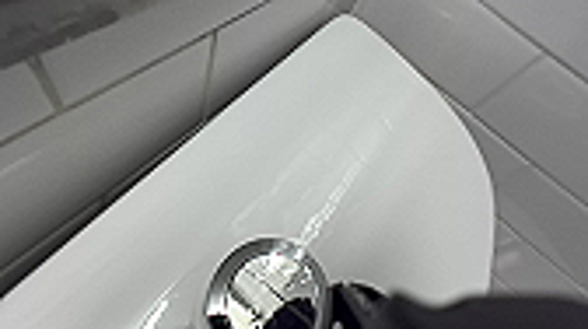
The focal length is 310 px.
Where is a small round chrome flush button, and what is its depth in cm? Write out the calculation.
Position in the image: (267, 288)
Edges: (215, 283), (323, 283)
Span in the image = 323 - 215 = 108 px
True span: about 5.0 cm
Distance from the camera = focal length * true span / span in the image = 310 * 5.0 / 108 = 14.4 cm
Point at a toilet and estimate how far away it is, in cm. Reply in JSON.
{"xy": [334, 166], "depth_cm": 18.7}
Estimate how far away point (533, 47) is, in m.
0.244
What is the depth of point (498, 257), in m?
0.389
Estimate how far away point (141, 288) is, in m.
0.132
